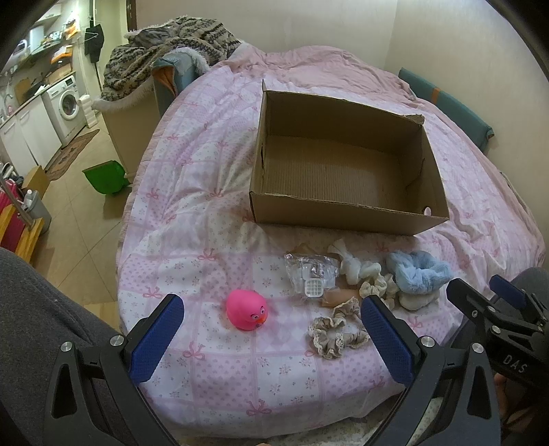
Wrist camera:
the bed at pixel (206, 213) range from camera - 0.29 m.
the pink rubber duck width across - 0.04 m.
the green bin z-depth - 0.82 m.
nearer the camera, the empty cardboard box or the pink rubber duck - The pink rubber duck.
